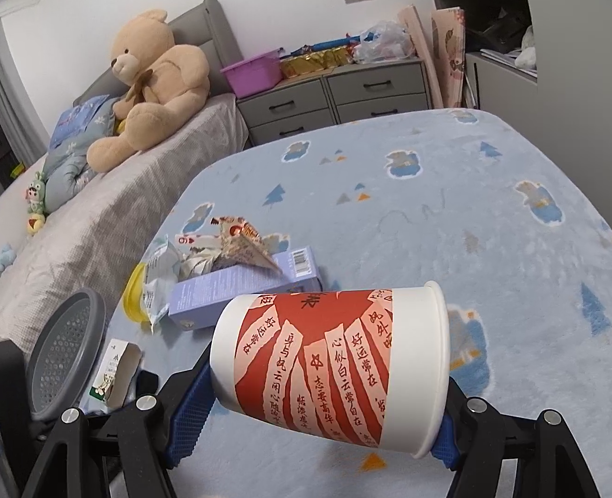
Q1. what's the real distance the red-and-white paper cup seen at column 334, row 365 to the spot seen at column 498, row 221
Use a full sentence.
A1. The straight-line distance between the red-and-white paper cup seen at column 334, row 365 and the spot seen at column 498, row 221 is 0.279 m.

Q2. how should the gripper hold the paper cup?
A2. squeeze it gently around the sides so it doesn't get crushed.

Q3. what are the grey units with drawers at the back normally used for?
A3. storing things

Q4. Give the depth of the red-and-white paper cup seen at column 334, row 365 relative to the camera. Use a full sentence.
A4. In camera coordinates, the red-and-white paper cup seen at column 334, row 365 has a depth of 0.080 m.

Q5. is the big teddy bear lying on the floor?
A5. no, it's up on the bed

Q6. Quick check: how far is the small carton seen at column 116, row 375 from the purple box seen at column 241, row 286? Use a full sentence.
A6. The distance of the small carton seen at column 116, row 375 from the purple box seen at column 241, row 286 is about 0.181 m.

